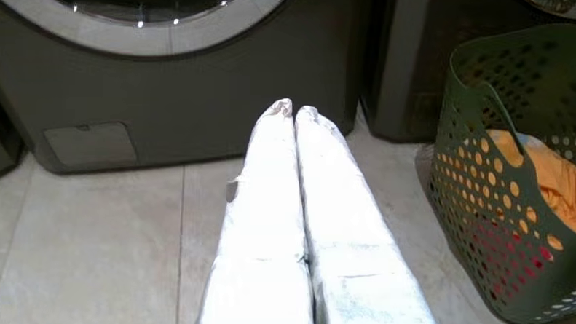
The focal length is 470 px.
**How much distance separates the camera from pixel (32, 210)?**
89 centimetres

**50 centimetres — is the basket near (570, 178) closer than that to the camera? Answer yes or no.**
No

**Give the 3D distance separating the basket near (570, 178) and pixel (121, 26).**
75 centimetres

